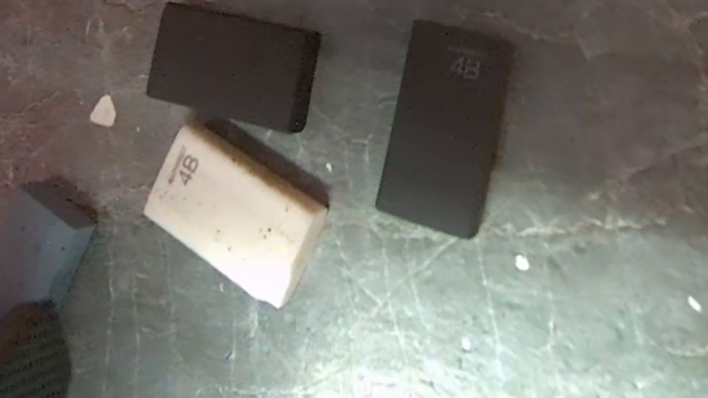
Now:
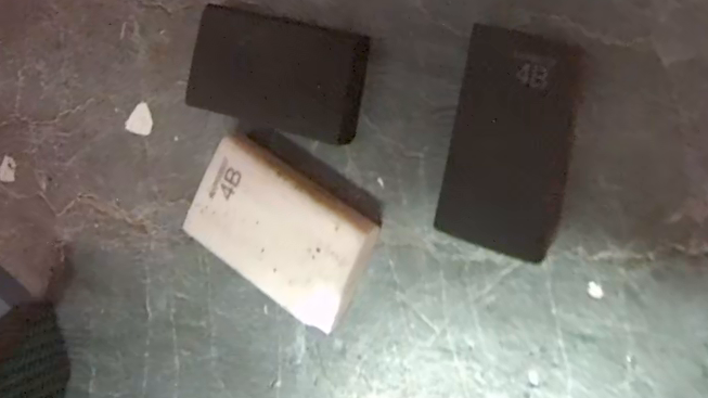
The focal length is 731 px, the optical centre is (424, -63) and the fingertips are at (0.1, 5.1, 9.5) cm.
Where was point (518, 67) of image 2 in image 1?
[453, 60]
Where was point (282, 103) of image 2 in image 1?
[237, 95]
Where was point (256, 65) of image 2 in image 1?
[213, 59]
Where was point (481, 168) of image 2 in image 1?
[420, 153]
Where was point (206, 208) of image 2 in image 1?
[165, 194]
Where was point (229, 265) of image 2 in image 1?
[187, 246]
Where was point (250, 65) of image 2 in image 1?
[208, 59]
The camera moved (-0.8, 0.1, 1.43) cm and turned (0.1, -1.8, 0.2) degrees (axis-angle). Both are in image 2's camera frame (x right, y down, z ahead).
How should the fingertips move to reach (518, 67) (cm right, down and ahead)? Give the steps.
Match in image 1: (453, 60)
Lens distortion: small
Without the rotation = (453, 60) rotated by (-0.1, 1.8, -0.2) degrees = (476, 61)
Disparity in x = 476 − 518 = -42 px
Pixels from centre = 476 − 424 = 52 px
Depth = (focal length × move right − pixels from centre × move ahead) ÷ disparity = (731 × (-0.8) − 52 × 1.43) ÷ (-42) = (-584.8 − 74.36) ÷ (-42) = -659.16 ÷ (-42) = 15.7 cm
Right of the camera ≈ 2.0 cm
Down from the camera ≈ 2.6 cm
Offset = (right, down, depth) − fingertips = (2.0, 2.6, 15.7) − (0.1, 5.1, 9.5) = (1.9, -2.5, 6.2) cm
Between the fingers? no
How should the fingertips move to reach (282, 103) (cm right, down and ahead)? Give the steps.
Match in image 1: (237, 95)
Lens distortion: small
Without the rotation = (237, 95) rotated by (-0.1, 1.8, -0.2) degrees = (262, 96)
Disparity in x = 262 − 282 = -20 px
Pixels from centre = 262 − 424 = -162 px
Depth = (focal length × move right − pixels from centre × move ahead) ÷ disparity = (731 × (-0.8) − (-162) × 1.43) ÷ (-20) = (-584.8 − (-231.66)) ÷ (-20) = -353.14 ÷ (-20) = 17.7 cm
Right of the camera ≈ -3.4 cm
Down from the camera ≈ 3.7 cm
Offset = (right, down, depth) − fingertips = (-3.4, 3.7, 17.7) − (0.1, 5.1, 9.5) = (-3.5, -1.4, 8.2) cm
Between the fingers? no
